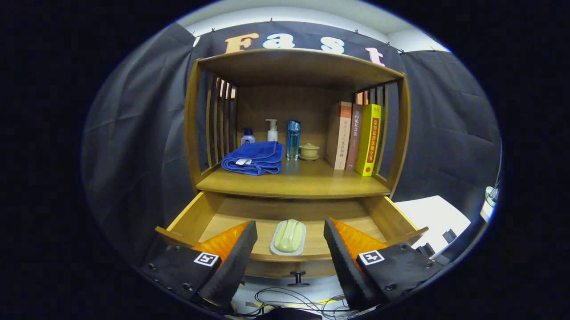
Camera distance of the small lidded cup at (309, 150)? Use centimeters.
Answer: Around 57.3cm.
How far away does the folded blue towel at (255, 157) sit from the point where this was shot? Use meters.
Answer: That's 0.434m.
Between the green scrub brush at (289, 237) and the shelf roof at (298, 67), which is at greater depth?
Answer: The shelf roof, it's more distant.
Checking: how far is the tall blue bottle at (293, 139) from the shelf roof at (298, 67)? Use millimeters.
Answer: Close to 329mm.
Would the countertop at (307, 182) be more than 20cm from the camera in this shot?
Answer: Yes.
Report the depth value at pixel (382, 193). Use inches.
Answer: The depth is 13.3in.
